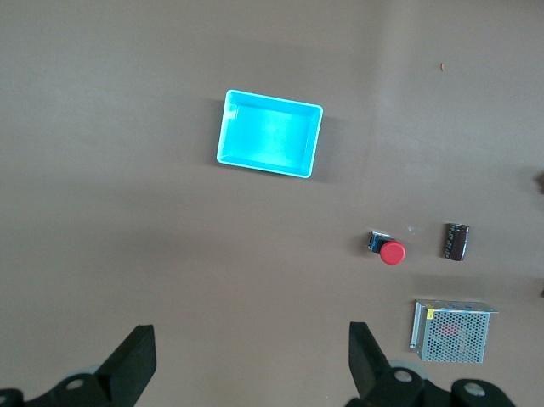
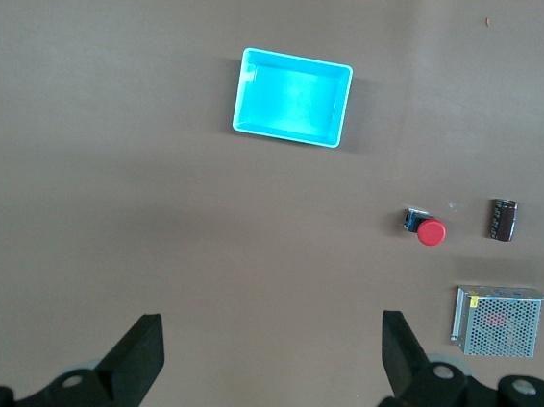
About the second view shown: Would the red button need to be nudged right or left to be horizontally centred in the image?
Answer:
left
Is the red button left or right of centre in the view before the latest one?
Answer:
right
